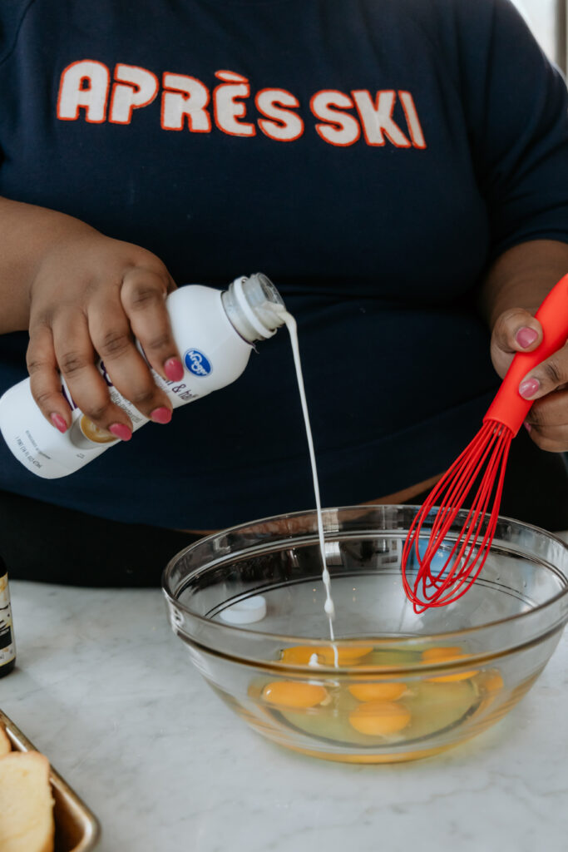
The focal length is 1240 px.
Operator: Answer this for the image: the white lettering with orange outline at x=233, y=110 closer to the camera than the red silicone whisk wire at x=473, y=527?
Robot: no
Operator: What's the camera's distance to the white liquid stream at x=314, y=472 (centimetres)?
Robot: 71.4
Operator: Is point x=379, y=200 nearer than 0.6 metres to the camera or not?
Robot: no
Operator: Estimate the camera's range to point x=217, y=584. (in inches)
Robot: 30.9
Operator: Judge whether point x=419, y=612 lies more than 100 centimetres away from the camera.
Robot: no
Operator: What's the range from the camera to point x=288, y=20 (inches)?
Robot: 38.4
